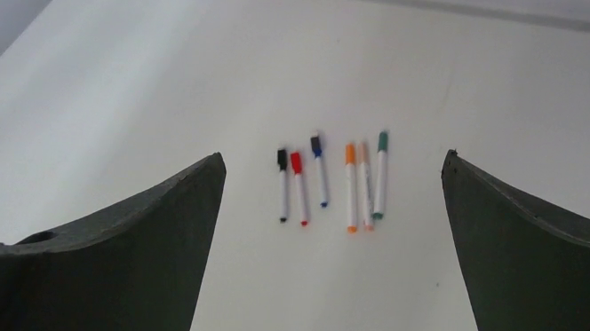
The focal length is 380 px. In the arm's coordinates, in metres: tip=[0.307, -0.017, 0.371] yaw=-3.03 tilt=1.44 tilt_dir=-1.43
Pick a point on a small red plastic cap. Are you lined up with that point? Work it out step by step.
Small red plastic cap: pixel (296, 160)
Spot straight below the gripper: (381, 290)
Gap right in the image: about -0.110 m
Gap up in the image: about 0.173 m
Image right, in the arm's axes = (cos(yaw), sin(yaw)) = (cos(-3.03), sin(-3.03)) = (-0.994, -0.111)
Image up, in the arm's axes = (-sin(yaw), cos(yaw)) = (0.111, -0.994)
Move = gap right * image right + gap up * image up = -0.110 * (-0.994, -0.111) + 0.173 * (0.111, -0.994) = (0.129, -0.160) m
Target = tip + move = (0.307, -0.017) + (0.129, -0.160) = (0.436, -0.177) m
Length of the move = sqrt(0.129^2 + (-0.160)^2) = 0.206 m
Lined up (within 0.02 m)? 0.206 >= 0.02, so no
